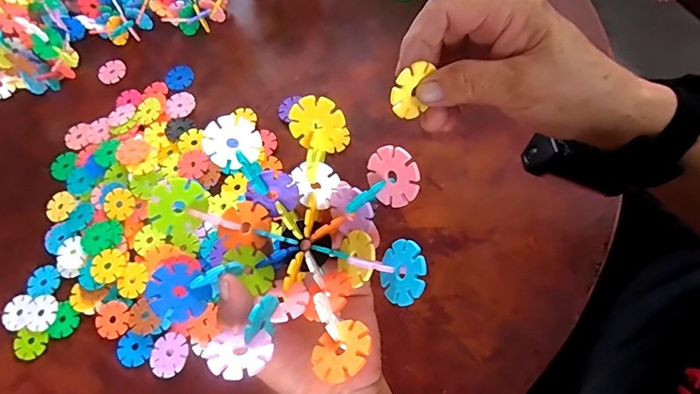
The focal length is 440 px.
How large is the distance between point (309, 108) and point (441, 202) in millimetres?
198

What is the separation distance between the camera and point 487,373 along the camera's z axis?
34.2 cm

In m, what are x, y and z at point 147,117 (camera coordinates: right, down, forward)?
(-0.217, -0.085, 0.475)

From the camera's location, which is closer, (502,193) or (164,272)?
(164,272)

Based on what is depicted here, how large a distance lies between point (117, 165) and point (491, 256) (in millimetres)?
372

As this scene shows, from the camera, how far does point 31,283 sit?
16.64 inches

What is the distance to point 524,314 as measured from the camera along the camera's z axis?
1.165 ft

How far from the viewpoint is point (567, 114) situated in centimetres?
22.5

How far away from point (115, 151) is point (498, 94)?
391mm

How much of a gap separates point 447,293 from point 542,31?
22.4 centimetres

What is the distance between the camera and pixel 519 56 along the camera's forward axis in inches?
8.68

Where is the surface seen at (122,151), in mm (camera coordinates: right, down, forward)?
(-231, -46, 450)

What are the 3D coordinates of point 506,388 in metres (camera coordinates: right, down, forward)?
(0.120, 0.146, 0.336)

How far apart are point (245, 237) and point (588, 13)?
42.2 centimetres

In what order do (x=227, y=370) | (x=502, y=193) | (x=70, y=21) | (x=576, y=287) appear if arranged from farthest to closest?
(x=70, y=21), (x=502, y=193), (x=576, y=287), (x=227, y=370)

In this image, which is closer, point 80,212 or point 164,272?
point 164,272

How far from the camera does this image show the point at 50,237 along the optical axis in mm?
436

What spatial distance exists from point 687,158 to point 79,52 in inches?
23.39

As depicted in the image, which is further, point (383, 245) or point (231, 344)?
point (383, 245)

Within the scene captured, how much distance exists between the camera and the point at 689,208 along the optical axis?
279mm

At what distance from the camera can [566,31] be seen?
218 mm

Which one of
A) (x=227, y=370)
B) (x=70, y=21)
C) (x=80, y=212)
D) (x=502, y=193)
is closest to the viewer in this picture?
(x=227, y=370)

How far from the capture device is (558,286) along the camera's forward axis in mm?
359
